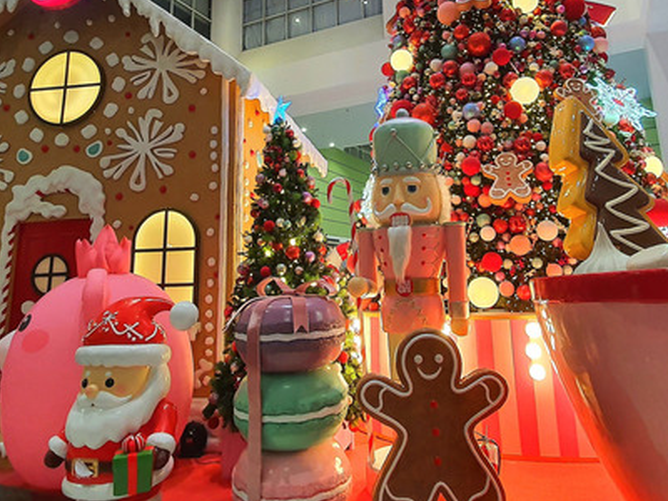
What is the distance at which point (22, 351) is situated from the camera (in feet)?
9.12

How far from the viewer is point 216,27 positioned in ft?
38.3

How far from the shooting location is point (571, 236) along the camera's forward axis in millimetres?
2226

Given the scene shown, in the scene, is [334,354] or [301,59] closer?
[334,354]

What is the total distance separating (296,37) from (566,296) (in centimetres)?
1054

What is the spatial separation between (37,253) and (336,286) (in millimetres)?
2927

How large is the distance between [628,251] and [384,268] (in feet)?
3.96

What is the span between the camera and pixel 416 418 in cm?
226

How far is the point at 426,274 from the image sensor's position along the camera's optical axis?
2.67 metres

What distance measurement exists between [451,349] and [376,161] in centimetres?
119

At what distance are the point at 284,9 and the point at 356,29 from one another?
2.42m

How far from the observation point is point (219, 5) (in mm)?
11706

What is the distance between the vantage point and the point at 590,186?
2.16 meters

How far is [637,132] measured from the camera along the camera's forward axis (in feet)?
11.4

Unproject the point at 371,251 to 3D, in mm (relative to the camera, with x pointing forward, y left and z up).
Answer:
(2767, -228, 5)

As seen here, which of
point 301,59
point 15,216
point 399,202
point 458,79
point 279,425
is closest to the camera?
point 279,425

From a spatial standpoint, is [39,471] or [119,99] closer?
[39,471]

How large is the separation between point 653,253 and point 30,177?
15.8 ft

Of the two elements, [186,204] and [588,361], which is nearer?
[588,361]

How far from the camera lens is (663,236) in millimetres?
2069

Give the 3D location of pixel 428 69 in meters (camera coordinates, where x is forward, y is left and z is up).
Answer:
(3.85, -0.79, 1.50)

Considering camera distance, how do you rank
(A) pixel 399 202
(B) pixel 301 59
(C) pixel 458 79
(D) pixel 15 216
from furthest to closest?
1. (B) pixel 301 59
2. (D) pixel 15 216
3. (C) pixel 458 79
4. (A) pixel 399 202

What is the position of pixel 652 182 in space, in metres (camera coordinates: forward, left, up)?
(3.33, -2.30, 0.49)
